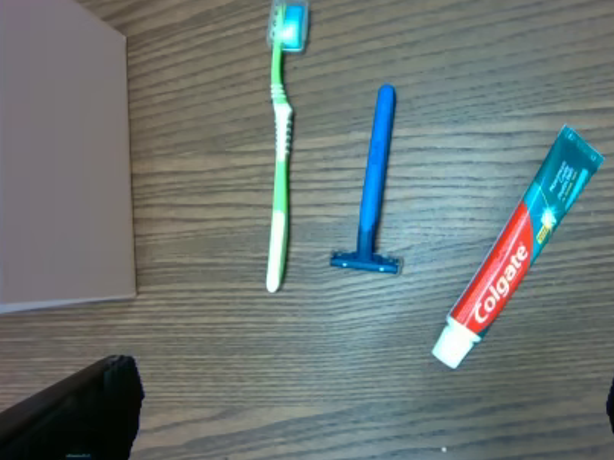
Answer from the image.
Q: Move the end effector until it points at the green toothbrush at [288, 9] — how far in each direction, sideways and vertical?
A: Left by 5.3 cm; up by 5.4 cm.
Q: Under 30 cm from my fingertips to the blue razor at [363, 259]? Reply YES or NO.
A: YES.
Q: Is the slanted toothpaste tube at [573, 160] positioned to the left or right of the gripper in this frame?
A: Right.
Q: Along the approach axis only, how far from the fingertips to the slanted toothpaste tube at [573, 160]?
A: Roughly 18.9 cm.
Q: Given the gripper's current pointing direction, how far ahead of the fingertips is the green toothbrush at [288, 9]?
A: Roughly 27.1 cm.
